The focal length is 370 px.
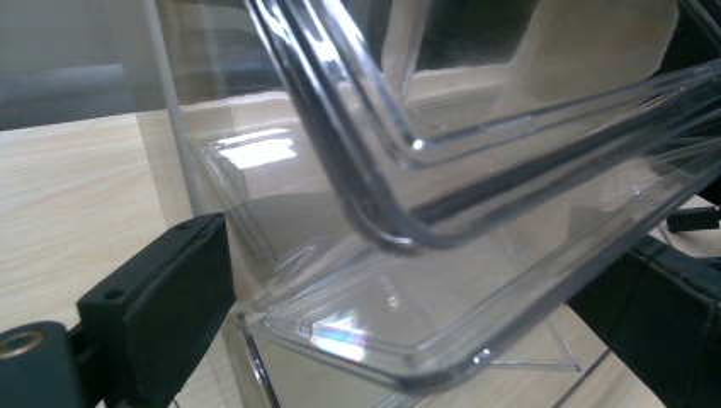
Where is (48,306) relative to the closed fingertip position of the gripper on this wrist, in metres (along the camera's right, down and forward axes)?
(-0.200, 0.055, 0.110)

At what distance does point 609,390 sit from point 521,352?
0.197 ft

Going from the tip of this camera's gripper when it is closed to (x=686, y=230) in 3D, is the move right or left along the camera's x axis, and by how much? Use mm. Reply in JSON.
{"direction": "right", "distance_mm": 331}

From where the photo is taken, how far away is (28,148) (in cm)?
32.0

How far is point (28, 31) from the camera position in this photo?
108.0cm

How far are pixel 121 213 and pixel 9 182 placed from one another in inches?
3.70

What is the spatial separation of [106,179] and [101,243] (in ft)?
0.24

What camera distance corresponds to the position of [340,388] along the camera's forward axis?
0.22 meters

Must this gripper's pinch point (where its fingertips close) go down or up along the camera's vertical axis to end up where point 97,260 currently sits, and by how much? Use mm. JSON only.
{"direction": "down", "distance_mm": 31}

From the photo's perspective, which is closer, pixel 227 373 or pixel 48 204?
pixel 227 373

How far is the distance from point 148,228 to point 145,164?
3.24 inches

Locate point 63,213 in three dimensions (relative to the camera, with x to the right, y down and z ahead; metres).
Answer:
(-0.224, 0.007, 0.276)

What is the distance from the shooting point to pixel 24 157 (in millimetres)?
311

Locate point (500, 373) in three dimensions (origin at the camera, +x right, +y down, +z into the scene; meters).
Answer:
(0.092, 0.110, 0.240)

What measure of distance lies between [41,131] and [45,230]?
134 millimetres

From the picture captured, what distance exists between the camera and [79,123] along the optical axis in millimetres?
357

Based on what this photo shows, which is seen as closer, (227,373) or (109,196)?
(227,373)

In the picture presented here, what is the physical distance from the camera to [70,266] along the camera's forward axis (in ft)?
0.81

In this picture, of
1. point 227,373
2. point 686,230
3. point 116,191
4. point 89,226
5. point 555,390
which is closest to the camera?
point 227,373

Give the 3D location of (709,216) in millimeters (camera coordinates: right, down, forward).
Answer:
(349, 12, 366)

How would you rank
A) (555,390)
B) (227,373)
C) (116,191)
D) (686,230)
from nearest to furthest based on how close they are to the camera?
(227,373)
(555,390)
(116,191)
(686,230)

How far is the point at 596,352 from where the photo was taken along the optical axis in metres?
0.26

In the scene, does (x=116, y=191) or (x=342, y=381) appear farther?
(x=116, y=191)

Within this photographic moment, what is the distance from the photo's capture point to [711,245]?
386 millimetres

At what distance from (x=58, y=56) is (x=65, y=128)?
44.14 inches

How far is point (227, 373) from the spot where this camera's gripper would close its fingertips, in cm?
15.9

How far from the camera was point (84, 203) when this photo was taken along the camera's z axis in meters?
0.29
